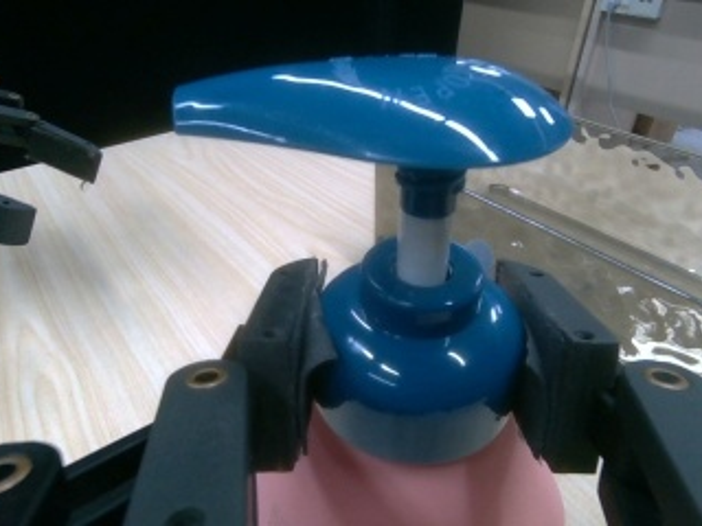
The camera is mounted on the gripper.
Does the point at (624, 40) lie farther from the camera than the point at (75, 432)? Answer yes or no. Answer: Yes.
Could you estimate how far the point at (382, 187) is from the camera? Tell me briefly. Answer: 313 mm, roughly.
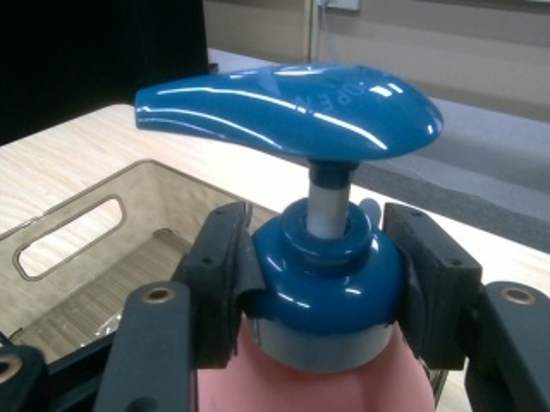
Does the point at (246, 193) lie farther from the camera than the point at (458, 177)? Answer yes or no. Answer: No.
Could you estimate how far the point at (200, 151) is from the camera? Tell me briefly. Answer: 480 mm, roughly.
